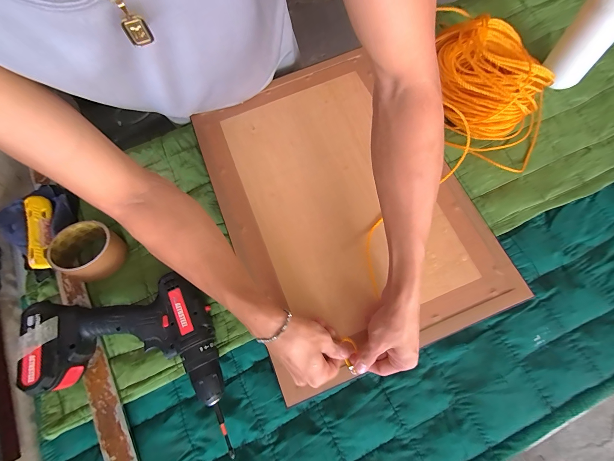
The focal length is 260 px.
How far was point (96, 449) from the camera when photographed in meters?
0.35

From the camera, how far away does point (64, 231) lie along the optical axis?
39.9 centimetres

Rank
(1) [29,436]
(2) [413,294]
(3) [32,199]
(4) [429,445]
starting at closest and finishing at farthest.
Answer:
1. (2) [413,294]
2. (4) [429,445]
3. (1) [29,436]
4. (3) [32,199]

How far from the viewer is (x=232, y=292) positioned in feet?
0.95

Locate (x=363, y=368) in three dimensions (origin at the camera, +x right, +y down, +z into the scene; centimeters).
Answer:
(7.2, 17.4, 32.7)

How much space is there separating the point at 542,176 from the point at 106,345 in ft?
2.44

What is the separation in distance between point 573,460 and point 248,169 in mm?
1464

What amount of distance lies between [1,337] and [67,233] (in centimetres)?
18.2

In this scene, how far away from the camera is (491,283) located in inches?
14.85

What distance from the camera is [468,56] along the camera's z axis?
0.41 metres

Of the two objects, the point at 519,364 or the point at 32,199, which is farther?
the point at 32,199

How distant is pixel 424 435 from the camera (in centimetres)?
34.2

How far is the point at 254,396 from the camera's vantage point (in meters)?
0.37

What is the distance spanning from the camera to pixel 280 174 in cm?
45.1

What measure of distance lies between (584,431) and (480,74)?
51.86 inches

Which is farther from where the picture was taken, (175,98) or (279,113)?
(279,113)

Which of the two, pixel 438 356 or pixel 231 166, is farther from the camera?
pixel 231 166

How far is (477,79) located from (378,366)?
452mm

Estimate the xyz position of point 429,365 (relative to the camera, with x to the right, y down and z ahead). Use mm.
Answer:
(174, 191, 369)

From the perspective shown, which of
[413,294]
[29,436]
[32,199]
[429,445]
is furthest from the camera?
[32,199]

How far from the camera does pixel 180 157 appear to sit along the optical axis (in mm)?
487

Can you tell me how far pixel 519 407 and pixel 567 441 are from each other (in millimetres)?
1036

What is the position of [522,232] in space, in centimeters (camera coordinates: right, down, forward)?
(34.1, 0.4, 41.2)
